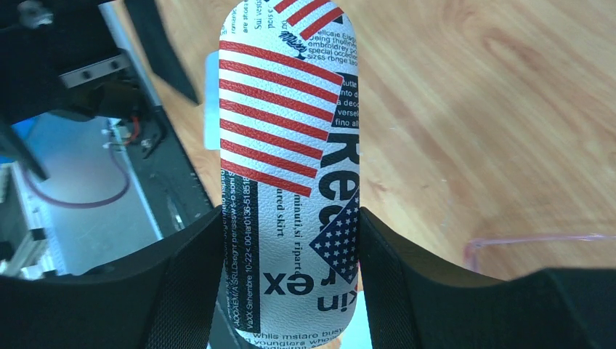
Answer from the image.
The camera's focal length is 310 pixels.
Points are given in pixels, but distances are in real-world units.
[INFO] d(the spot at pixel (383, 306), the spot at pixel (580, 196)): 0.225 meters
[INFO] the spot at pixel (369, 97) to the spot at pixel (434, 41) straight line: 0.075 meters
[INFO] lens-to-spot at pixel (284, 323) distance: 0.127 meters
[INFO] greater camera distance (the spot at pixel (369, 97), the spot at pixel (580, 196)): The spot at pixel (369, 97)
[INFO] camera-nearest of the spot at pixel (434, 41) and the spot at pixel (149, 118): The spot at pixel (434, 41)
[INFO] the spot at pixel (505, 156) depth from viewpoint: 0.254 meters
